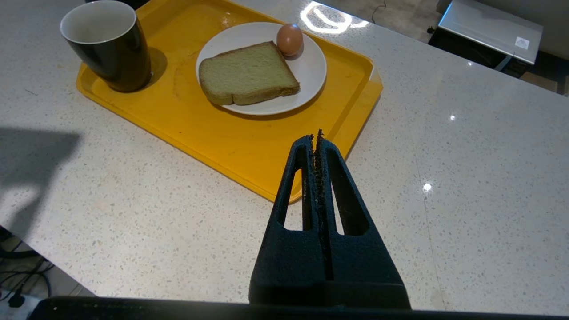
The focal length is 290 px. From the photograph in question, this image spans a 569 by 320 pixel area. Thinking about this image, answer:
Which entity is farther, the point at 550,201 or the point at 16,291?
the point at 16,291

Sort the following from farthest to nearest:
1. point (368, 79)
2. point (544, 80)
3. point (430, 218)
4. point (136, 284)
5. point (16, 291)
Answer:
point (544, 80), point (16, 291), point (368, 79), point (430, 218), point (136, 284)

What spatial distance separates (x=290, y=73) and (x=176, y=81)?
182mm

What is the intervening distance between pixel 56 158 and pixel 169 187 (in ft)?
0.525

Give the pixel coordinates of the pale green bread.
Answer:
[247,73]

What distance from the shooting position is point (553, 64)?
5.701 feet

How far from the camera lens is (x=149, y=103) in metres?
0.425

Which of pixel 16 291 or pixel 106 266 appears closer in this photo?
pixel 106 266

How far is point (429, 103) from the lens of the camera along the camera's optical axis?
0.459 m

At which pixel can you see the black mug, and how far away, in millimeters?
(108, 47), 352 millimeters

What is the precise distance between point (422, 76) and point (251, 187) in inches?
14.04

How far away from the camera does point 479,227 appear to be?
361mm

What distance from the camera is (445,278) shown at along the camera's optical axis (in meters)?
0.330

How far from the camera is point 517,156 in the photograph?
416mm

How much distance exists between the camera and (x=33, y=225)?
332mm

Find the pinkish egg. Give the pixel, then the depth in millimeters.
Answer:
[290,38], 447 millimeters

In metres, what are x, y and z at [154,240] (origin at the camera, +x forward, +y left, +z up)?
(0.334, 0.154, -0.092)

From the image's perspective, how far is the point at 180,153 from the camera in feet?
1.277

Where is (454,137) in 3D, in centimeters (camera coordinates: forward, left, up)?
(42.9, -25.6, 3.7)

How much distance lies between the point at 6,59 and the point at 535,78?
7.840 ft
